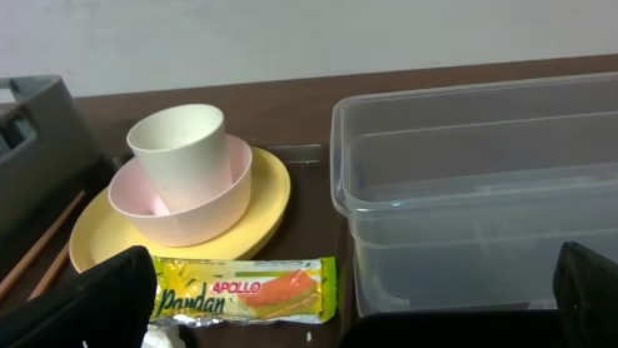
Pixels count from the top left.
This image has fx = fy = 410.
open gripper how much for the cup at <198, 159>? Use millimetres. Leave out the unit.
69
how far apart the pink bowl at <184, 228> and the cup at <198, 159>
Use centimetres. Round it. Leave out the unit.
6
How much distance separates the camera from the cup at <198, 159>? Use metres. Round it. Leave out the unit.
0.30
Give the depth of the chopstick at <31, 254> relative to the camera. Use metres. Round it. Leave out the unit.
0.34
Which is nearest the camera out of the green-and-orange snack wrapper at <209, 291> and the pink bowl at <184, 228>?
green-and-orange snack wrapper
